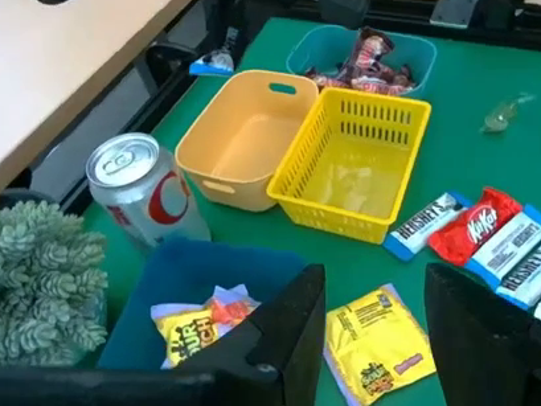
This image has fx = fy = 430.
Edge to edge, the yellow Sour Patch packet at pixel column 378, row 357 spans 3.0 inches.
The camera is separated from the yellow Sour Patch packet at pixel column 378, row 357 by 12.7 inches.
